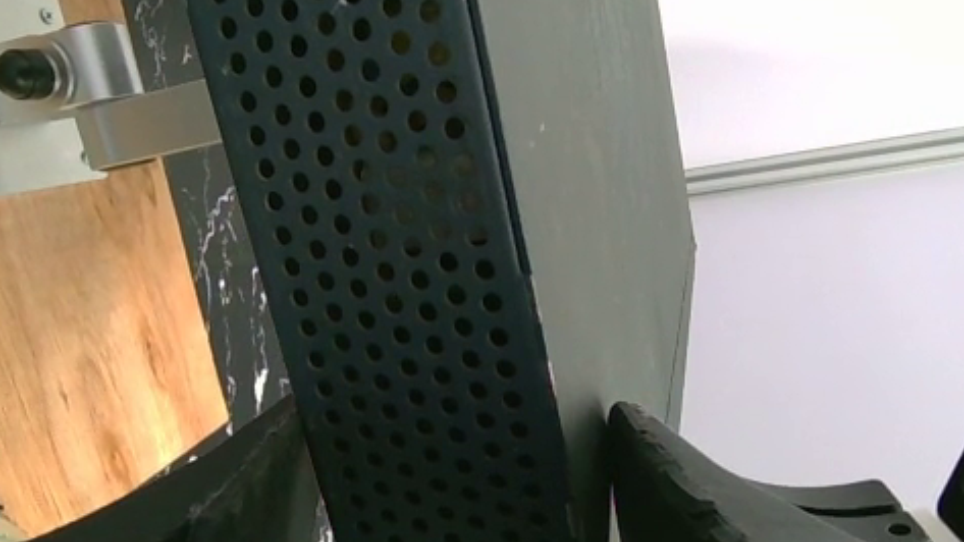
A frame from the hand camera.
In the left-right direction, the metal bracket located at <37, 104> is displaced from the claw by 20.8 cm to the left.
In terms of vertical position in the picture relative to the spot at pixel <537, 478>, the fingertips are further up.
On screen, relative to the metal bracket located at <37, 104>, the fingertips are lower.
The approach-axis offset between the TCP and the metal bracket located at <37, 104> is 23.5 cm.
